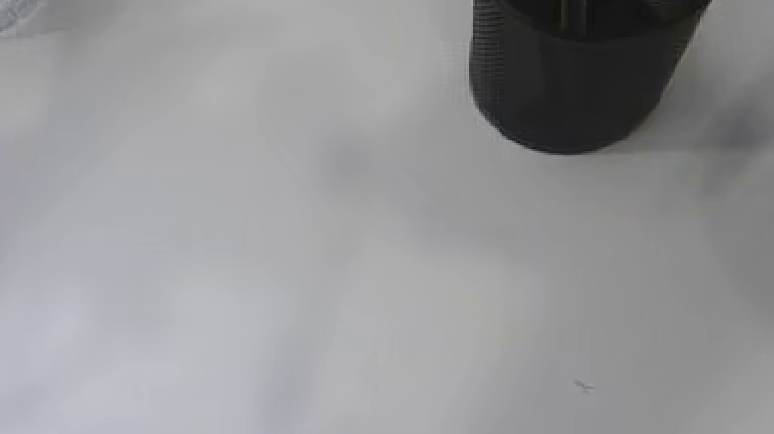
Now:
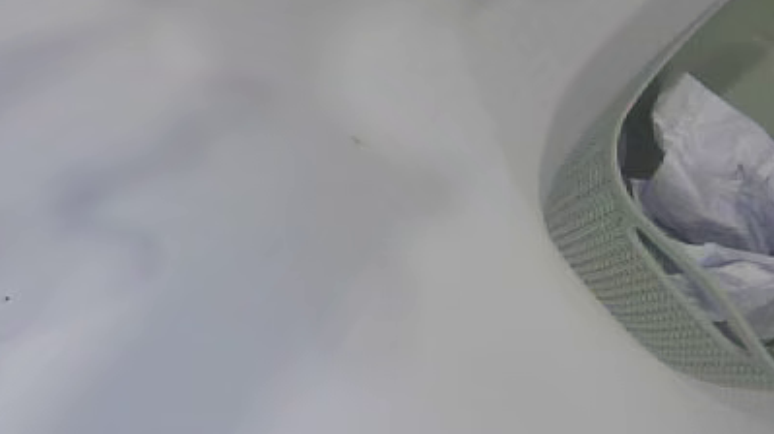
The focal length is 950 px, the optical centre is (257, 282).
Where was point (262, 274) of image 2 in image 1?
out of view
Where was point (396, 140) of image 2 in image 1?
[635, 374]
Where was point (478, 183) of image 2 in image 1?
[761, 415]
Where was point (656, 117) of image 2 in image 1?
out of view
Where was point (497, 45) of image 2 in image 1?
[758, 223]
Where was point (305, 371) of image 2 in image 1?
out of view
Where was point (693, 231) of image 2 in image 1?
out of view
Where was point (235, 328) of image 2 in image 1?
out of view
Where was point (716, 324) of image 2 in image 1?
out of view
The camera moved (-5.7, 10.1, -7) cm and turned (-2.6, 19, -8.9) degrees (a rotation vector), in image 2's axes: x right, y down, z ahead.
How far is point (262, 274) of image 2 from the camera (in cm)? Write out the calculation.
Match in image 1: out of view, so can't triangulate
Estimated depth ≈ 44.4 cm
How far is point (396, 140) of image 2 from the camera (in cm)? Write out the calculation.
Match in image 1: (635, 374)
Lens distortion: small
Without the rotation = (635, 374) rotated by (2.6, -19, 8.9) degrees = (288, 355)
Parallax in y = 355 − 140 = 215 px
Pixels from centre = 355 − 282 = 73 px
Depth = (focal length × move down − pixels from centre × move ahead) ÷ parallax = (950 × 10.1 − 73 × (-7)) ÷ 215 = (9595 − (-511)) ÷ 215 = 10106 ÷ 215 = 47.0 cm
